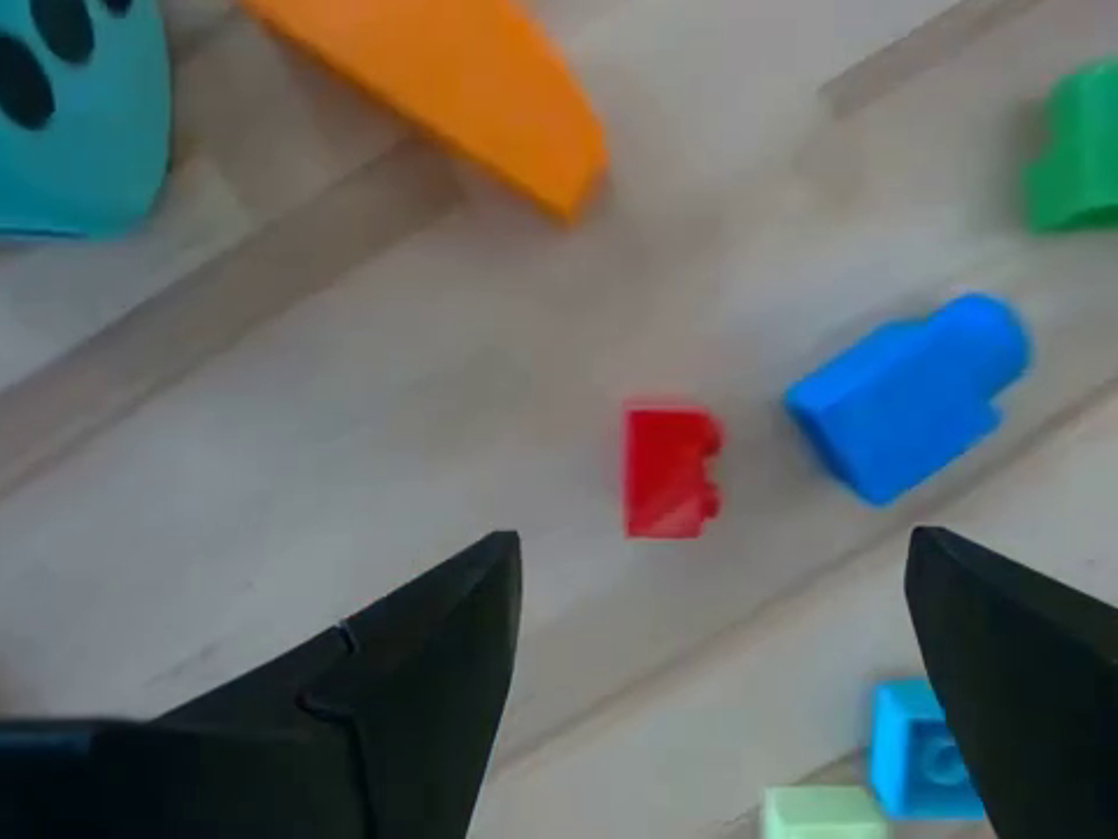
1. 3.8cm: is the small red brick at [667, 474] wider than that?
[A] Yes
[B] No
B
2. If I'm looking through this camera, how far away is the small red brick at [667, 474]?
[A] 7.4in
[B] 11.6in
A
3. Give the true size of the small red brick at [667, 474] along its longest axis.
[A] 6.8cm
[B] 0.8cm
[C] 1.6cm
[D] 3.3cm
D
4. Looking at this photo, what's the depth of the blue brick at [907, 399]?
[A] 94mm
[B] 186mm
B
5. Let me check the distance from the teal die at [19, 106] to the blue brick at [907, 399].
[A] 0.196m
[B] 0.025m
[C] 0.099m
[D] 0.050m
A
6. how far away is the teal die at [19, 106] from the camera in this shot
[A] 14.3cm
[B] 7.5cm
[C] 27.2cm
A
